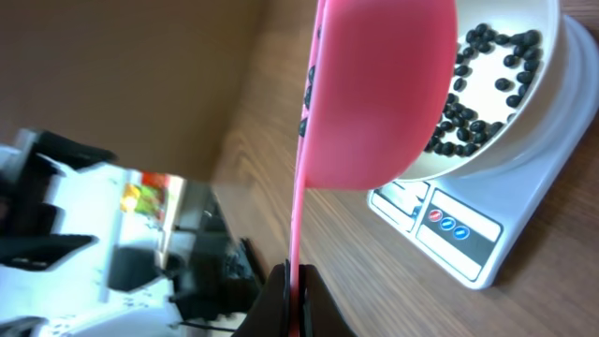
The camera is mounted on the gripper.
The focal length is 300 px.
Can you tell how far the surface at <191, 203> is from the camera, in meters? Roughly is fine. 2.41 meters
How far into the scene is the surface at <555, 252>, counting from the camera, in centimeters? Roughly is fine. 22 centimeters
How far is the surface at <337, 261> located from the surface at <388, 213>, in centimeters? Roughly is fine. 13 centimeters
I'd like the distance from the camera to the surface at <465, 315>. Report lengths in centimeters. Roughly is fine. 26 centimeters
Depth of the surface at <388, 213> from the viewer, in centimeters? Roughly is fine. 33 centimeters
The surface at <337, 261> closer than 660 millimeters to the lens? yes
